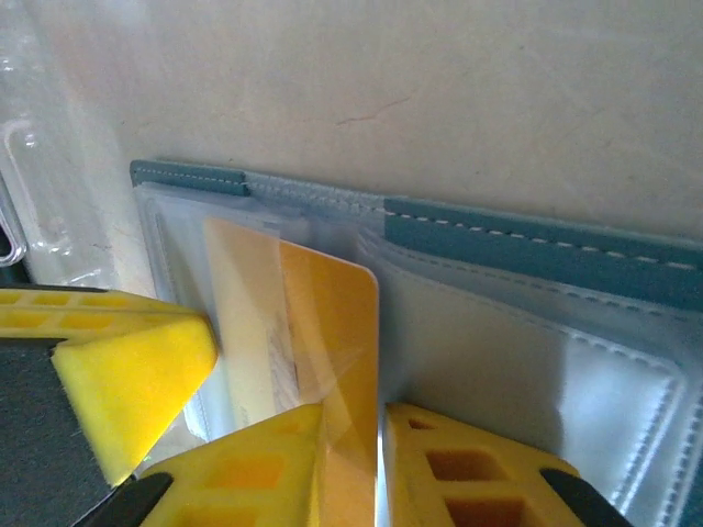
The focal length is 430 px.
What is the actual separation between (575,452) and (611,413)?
10 millimetres

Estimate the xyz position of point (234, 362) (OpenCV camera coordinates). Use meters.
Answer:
(-0.032, 0.028, 0.125)

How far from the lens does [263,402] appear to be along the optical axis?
0.118 m

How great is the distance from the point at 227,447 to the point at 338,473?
0.111ft

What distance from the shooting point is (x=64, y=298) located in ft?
0.388

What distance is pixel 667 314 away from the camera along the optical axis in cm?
5.2

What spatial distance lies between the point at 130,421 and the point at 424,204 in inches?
3.22

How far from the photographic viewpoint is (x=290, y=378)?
0.103 metres

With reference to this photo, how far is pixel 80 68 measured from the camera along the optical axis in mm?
149

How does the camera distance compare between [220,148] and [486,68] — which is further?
[220,148]

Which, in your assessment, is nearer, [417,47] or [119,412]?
[417,47]

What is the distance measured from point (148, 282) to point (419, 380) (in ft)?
0.438

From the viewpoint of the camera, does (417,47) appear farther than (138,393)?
No

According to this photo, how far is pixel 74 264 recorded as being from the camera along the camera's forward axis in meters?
0.253

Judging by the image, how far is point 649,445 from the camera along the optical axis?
0.059m

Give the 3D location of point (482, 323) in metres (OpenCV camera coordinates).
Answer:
(0.022, 0.010, 0.071)

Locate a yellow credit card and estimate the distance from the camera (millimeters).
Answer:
(330,329), 87 millimeters

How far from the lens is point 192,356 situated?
0.117 m
